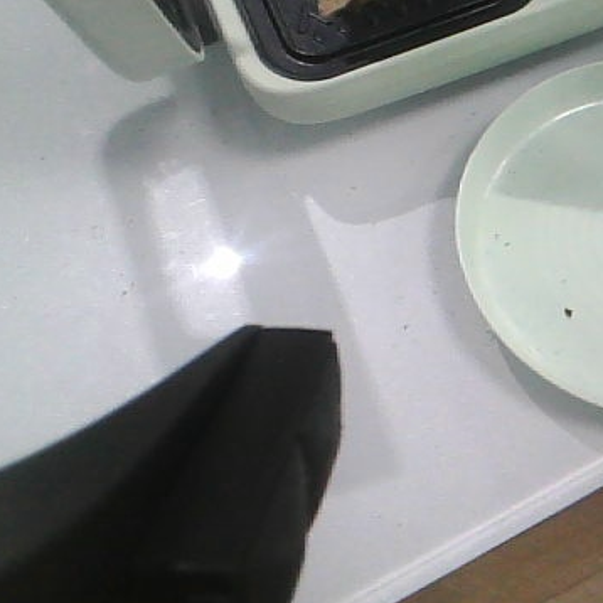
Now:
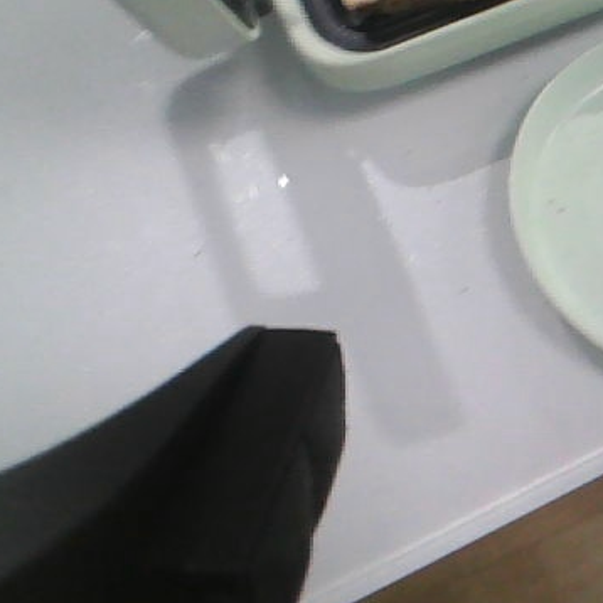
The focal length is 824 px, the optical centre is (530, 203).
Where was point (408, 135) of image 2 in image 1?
[352, 171]
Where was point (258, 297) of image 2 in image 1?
[186, 338]
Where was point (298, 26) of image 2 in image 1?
[245, 54]
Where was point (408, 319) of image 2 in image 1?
[349, 357]
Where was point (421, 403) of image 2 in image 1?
[362, 444]
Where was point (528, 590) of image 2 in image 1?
out of view
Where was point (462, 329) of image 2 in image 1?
[405, 366]
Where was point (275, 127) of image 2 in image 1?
[215, 162]
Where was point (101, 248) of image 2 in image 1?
[27, 287]
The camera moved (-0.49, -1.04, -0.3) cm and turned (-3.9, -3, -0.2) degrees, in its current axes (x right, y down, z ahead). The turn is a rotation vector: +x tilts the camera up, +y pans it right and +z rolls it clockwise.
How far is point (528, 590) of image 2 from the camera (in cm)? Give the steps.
Same point in image 1: out of view, so can't triangulate
Depth ≈ 101.2 cm
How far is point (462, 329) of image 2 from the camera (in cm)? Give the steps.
Same point in image 1: (405, 366)
Lens distortion: small
Corrected for the turn = (405, 366) rotated by (3.9, 3, 0.2) degrees = (450, 307)
Disparity in y = 307 − 329 = -22 px
Pixels from centre = 307 − 203 = 104 px
Depth = (focal length × move down − pixels from centre × move ahead) / disparity = (824 × (-1.04) − 104 × (-0.3)) / (-22) = (-856.96 − (-31.2)) / (-22) = -825.76 / (-22) = 37.5 cm
